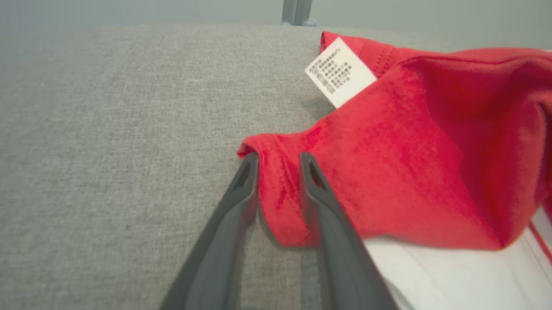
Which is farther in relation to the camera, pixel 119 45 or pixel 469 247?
pixel 119 45

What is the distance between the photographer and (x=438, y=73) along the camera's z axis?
10.7 cm

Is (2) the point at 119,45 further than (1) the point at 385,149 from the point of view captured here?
Yes

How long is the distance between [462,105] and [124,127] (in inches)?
6.94

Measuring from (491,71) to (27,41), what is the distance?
0.33 metres

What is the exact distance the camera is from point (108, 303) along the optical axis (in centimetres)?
7.7

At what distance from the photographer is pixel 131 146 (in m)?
0.12

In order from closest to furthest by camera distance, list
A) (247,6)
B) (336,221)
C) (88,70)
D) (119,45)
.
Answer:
1. (336,221)
2. (88,70)
3. (119,45)
4. (247,6)

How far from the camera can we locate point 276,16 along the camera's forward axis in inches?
20.58

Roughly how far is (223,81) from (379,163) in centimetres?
11.5

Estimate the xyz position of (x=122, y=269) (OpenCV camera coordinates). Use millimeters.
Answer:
(-58, 44, 83)

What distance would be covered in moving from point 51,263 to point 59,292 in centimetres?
1.2

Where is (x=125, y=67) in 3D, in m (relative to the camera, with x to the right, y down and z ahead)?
(-0.111, -0.065, 0.159)

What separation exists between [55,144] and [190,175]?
0.08m

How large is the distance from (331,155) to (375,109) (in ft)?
0.12

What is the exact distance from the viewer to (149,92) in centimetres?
14.4

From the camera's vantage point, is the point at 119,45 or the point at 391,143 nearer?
the point at 391,143

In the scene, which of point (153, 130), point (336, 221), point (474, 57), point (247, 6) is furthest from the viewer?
point (247, 6)

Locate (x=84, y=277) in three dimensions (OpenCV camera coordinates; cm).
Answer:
(-7.1, 4.6, 8.0)

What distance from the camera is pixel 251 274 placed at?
0.09 meters

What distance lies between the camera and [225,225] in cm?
6.9

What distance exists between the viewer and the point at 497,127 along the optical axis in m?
0.10

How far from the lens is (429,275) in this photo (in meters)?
0.09
